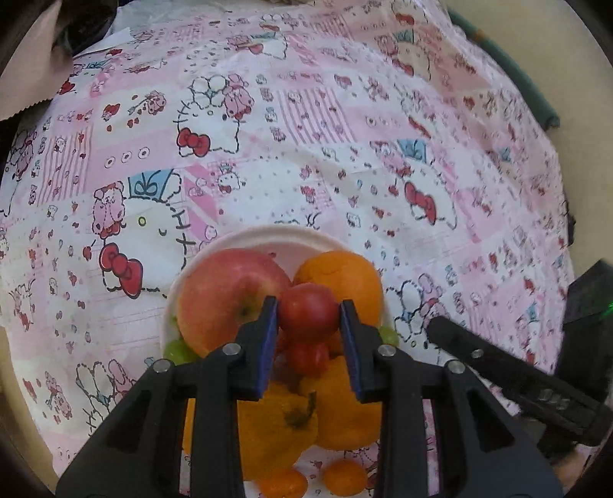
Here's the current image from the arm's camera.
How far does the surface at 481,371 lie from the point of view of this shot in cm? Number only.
8.9
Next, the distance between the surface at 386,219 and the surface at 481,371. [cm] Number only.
19.1
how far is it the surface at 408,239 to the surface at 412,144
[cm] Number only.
15.0
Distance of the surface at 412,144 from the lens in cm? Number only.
29.5
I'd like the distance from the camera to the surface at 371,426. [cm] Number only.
11.9
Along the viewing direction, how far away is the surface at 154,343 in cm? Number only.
15.7
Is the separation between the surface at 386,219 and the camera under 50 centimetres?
yes
